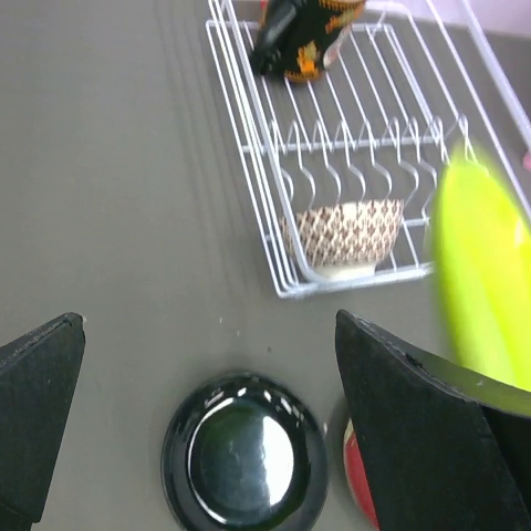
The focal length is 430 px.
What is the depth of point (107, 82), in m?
0.497
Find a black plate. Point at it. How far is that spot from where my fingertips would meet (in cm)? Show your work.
Where the fingertips would meet: pixel (207, 322), depth: about 14.9 cm
Black plate: pixel (245, 450), depth: about 38.1 cm
Forward = object depth - fingertip depth = 38.1 - 14.9 = 23.2 cm
Right of the fingertips: about 3.5 cm
Down from the fingertips: about 14.4 cm
Straight-line distance = sqrt(forward^2 + right^2 + down^2) = sqrt(23.2^2 + 3.5^2 + 14.4^2) = 27.5 cm
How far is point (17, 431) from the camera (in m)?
0.099
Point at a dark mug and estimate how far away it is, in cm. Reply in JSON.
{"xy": [301, 38], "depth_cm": 47.4}
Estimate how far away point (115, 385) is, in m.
0.384
